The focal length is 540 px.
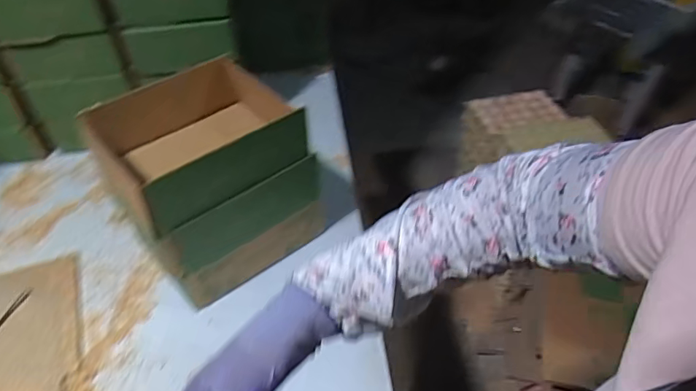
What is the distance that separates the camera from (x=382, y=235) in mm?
414

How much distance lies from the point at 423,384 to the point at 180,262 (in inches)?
41.42

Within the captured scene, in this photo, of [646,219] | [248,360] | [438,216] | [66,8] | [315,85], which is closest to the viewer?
[646,219]

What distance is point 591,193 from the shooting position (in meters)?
0.342

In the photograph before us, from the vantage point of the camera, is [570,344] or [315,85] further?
[315,85]

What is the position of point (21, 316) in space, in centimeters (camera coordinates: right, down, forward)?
(-50.6, 18.7, 83.2)

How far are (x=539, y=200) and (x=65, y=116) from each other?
39.53 inches

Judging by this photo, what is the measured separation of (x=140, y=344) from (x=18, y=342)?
7.33 inches

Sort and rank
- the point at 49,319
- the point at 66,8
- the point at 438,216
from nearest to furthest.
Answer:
the point at 438,216
the point at 49,319
the point at 66,8

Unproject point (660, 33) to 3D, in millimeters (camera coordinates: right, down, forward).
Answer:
(1273, -658, 2184)

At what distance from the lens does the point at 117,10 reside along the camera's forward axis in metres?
0.967

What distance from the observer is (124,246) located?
0.930 m

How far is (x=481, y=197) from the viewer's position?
0.415 meters

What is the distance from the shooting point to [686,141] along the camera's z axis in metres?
0.290

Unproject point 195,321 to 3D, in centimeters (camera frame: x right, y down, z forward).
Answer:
(-23.3, 19.2, 82.0)

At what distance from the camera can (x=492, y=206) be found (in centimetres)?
41.1

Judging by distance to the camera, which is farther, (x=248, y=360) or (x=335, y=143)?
(x=335, y=143)

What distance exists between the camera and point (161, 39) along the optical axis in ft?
3.421

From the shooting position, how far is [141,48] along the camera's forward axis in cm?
107.4

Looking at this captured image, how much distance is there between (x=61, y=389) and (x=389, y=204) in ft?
6.432

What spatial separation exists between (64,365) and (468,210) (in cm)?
64.2

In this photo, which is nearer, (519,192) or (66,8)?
(519,192)
